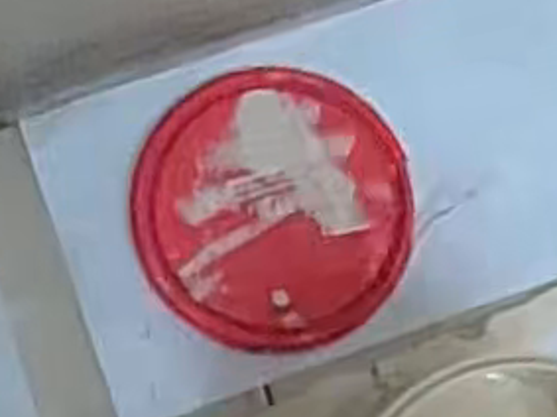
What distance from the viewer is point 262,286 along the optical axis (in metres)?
0.79

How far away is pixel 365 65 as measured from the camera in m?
0.84

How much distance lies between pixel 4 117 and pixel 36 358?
14.9 cm

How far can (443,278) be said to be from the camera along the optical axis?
80.4cm

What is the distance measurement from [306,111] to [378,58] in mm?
72

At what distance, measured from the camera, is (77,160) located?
30.89 inches

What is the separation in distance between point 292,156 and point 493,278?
0.15 meters

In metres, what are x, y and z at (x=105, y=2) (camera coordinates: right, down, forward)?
(-0.114, -0.136, 0.845)

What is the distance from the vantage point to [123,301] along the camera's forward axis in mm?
782

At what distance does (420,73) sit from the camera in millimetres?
842

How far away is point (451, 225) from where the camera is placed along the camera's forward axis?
2.652 ft

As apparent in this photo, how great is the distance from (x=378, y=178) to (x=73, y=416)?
0.24 metres

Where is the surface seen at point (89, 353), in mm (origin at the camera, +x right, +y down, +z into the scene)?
(-115, 88, 780)

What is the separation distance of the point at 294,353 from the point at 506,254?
149 mm

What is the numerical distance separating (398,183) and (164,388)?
19.3 centimetres

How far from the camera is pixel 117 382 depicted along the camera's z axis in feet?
2.55

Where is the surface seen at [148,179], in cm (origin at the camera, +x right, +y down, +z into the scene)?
(-8.0, -1.8, 78.8)

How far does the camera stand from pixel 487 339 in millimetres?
803
